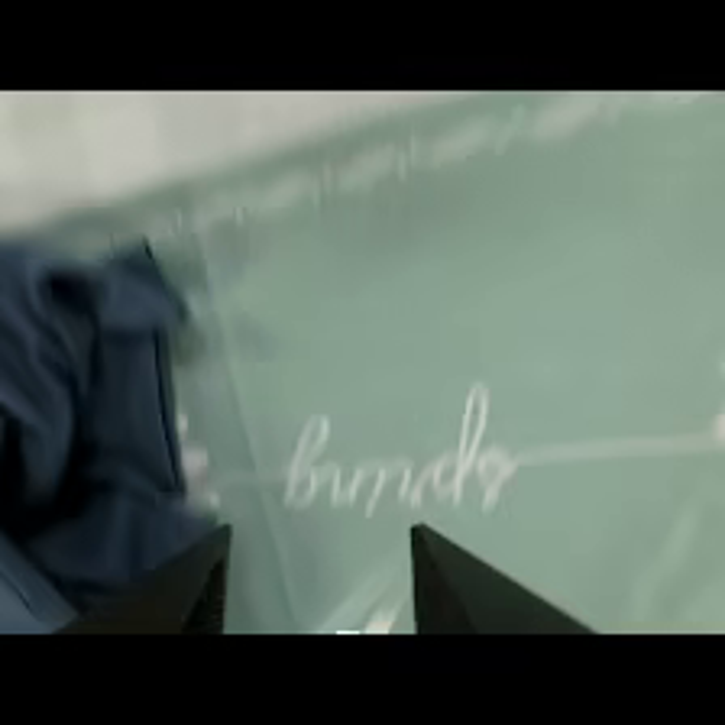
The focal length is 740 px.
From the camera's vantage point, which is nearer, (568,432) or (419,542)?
(419,542)

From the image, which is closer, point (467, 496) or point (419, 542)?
point (419, 542)

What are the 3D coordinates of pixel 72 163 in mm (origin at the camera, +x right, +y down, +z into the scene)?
(-113, -112, 348)

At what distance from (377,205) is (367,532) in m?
0.132

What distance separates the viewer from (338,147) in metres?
0.286

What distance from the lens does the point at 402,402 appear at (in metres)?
0.288

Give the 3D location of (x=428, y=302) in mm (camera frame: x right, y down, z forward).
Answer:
(43, -38, 278)

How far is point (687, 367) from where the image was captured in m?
0.239

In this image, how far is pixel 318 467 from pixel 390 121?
0.140 m

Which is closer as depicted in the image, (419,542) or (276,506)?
(419,542)

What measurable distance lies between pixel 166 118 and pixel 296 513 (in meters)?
0.180

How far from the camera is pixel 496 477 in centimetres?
27.8

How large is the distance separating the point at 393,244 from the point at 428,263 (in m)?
0.016

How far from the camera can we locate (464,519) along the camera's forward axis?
0.946ft

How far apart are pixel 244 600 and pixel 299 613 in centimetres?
3.0

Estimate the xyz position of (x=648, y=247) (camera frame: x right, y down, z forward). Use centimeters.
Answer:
(10.8, -5.0, 24.0)

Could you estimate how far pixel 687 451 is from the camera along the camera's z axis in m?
0.243

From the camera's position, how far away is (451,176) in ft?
0.876

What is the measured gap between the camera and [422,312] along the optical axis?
279mm

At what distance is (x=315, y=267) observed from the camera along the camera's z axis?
29.9 centimetres

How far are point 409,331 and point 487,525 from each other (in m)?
0.080
